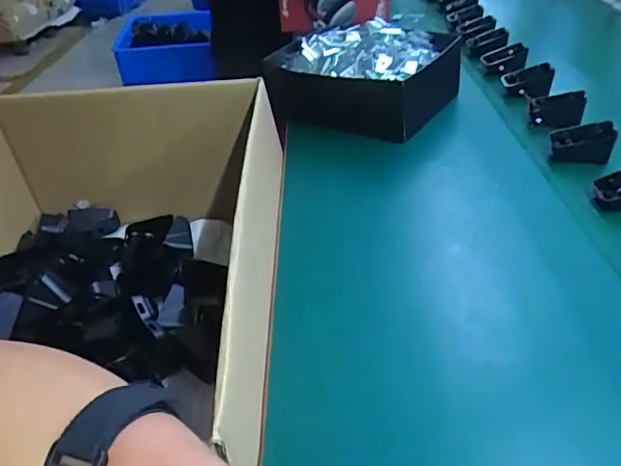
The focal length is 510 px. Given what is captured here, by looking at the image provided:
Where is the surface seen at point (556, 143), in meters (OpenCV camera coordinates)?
(0.298, -0.108, 0.623)

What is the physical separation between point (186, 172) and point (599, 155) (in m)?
0.551

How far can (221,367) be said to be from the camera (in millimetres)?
309

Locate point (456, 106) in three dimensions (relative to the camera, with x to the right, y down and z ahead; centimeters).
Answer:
(22.2, -19.3, 78.1)

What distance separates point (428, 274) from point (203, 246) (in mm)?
385

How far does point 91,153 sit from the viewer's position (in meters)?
0.745

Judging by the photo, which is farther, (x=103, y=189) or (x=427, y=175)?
(x=103, y=189)

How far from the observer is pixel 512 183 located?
1.907 feet

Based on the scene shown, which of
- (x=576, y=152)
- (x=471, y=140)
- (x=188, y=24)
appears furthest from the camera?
(x=188, y=24)

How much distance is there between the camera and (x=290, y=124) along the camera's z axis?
0.746 m

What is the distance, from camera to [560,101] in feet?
2.256

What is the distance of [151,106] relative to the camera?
0.673 m

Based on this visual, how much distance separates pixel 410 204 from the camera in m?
0.583

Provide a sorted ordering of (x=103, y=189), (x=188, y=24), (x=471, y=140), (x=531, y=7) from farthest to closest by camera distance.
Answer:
(x=188, y=24) → (x=531, y=7) → (x=103, y=189) → (x=471, y=140)

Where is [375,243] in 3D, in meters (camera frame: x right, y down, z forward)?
(0.070, 0.011, 0.550)

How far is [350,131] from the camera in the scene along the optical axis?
718 mm

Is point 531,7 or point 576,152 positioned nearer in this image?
point 576,152

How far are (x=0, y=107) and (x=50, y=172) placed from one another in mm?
119

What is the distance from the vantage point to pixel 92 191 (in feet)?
2.613

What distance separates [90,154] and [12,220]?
0.673 feet

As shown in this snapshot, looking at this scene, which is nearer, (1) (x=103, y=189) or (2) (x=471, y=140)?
(2) (x=471, y=140)

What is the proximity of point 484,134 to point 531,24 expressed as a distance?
3.575ft

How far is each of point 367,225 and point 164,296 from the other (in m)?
0.254
